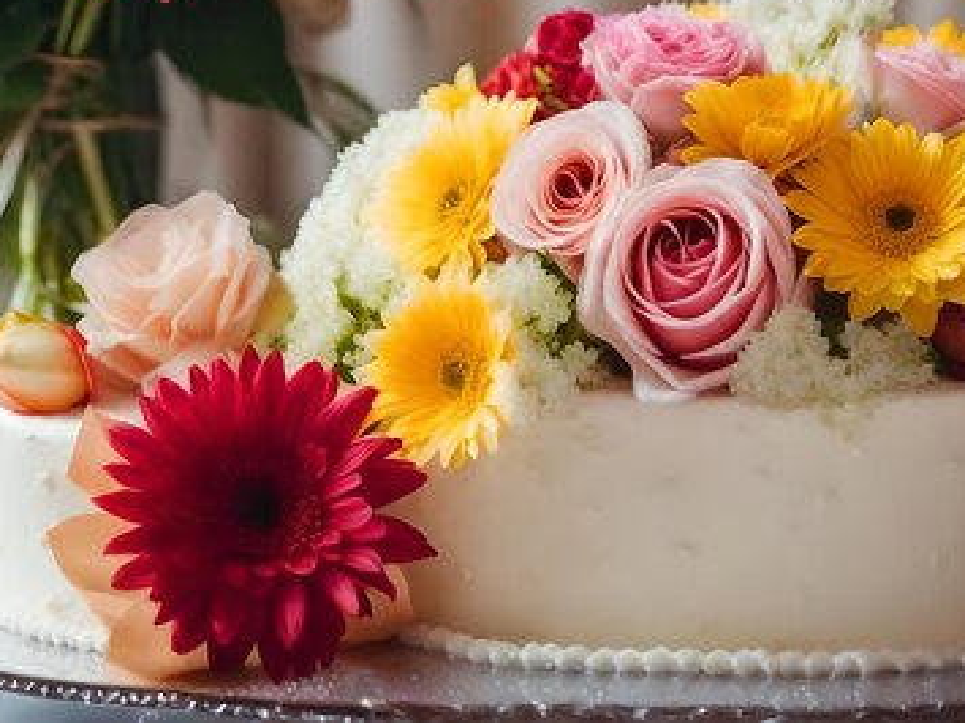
I'm trying to tell which is farther from the camera, pixel (55, 42) or the red gerbera daisy at (259, 512).
A: pixel (55, 42)
B: the red gerbera daisy at (259, 512)
=> A
Find the depth of the cake at (675, 368).
A: 4.1 metres
B: 1.9 metres
C: 1.3 metres
D: 2.8 metres
=> C
Please tell me the depth of pixel (656, 400) as seen from the camera.
A: 2.3 metres
B: 1.3 metres
=> B
Find the distance between pixel (960, 558) and the camera.
A: 2.9 metres
B: 1.3 metres
C: 4.3 metres
D: 2.0 metres
=> B
How far back from the lens is pixel (490, 120)?
A: 1.4 metres
B: 2.5 metres
C: 4.6 metres
=> A
